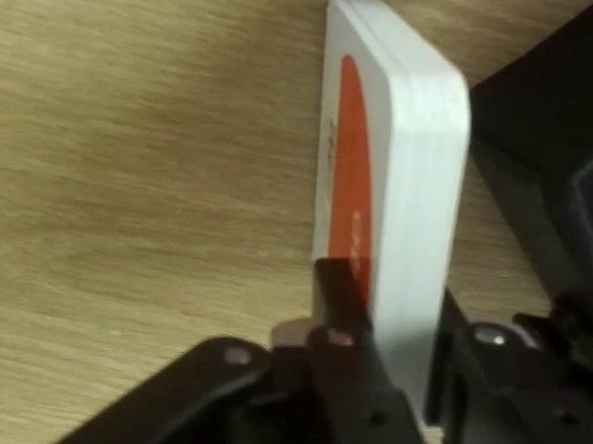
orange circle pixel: [353, 172]
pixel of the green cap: No green cap in this image.
